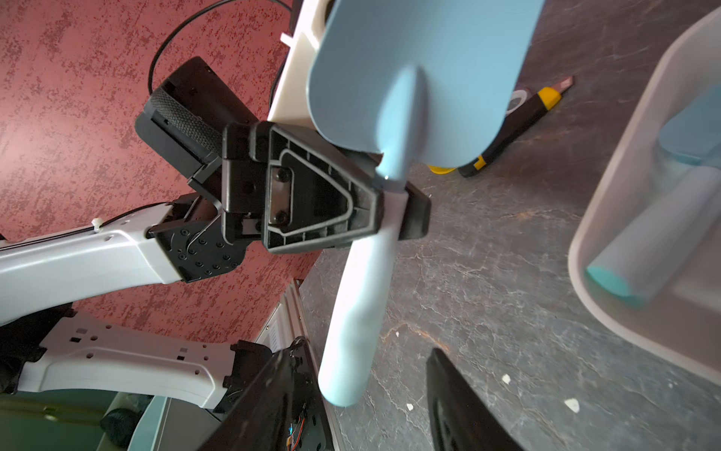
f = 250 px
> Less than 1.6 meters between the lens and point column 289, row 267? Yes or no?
Yes
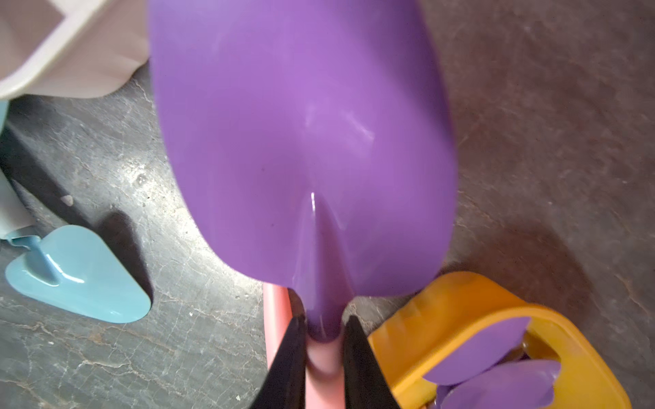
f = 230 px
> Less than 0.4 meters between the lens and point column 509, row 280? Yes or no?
Yes
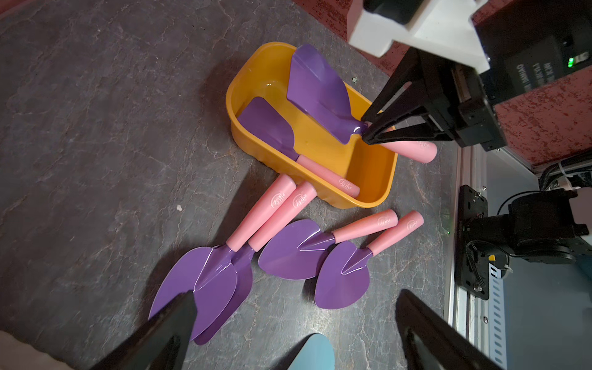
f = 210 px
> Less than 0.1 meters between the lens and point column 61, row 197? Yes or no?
No
